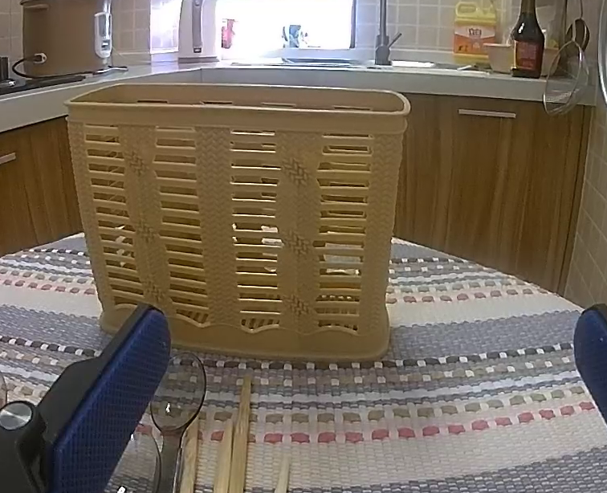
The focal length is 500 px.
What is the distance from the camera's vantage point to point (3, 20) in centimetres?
115.8

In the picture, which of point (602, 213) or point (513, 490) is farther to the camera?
point (602, 213)

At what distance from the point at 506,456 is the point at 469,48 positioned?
1549 mm

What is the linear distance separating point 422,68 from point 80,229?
2.837 feet

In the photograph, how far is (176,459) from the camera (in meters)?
0.21

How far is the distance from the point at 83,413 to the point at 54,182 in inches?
34.56

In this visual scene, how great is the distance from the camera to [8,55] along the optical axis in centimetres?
121.6

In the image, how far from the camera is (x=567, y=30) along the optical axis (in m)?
0.94

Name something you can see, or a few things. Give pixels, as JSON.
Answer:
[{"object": "sink", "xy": [357, 63]}]

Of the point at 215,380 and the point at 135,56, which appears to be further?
the point at 135,56

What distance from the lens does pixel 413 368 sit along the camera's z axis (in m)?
0.28

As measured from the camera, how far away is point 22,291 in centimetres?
33.4

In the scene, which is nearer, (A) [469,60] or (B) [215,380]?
(B) [215,380]

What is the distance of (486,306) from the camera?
32.9cm

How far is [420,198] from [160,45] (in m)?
1.13

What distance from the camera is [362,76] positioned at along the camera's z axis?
3.737ft

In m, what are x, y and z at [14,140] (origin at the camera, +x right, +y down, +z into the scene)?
(-0.491, -0.155, 0.715)

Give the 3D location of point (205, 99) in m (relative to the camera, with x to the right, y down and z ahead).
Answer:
(-0.063, -0.090, 0.297)
